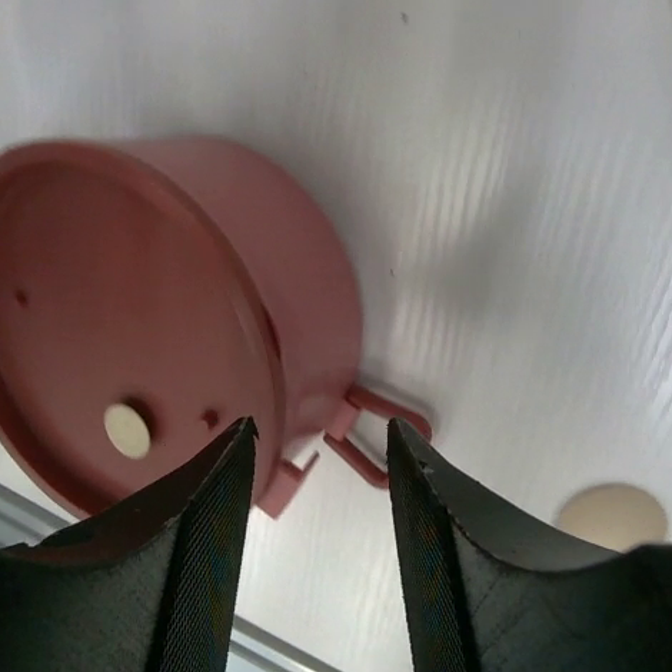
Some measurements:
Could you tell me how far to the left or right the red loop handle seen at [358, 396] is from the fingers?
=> 1.5 centimeters right.
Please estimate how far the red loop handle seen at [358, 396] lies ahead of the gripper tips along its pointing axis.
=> About 5.0 centimeters.
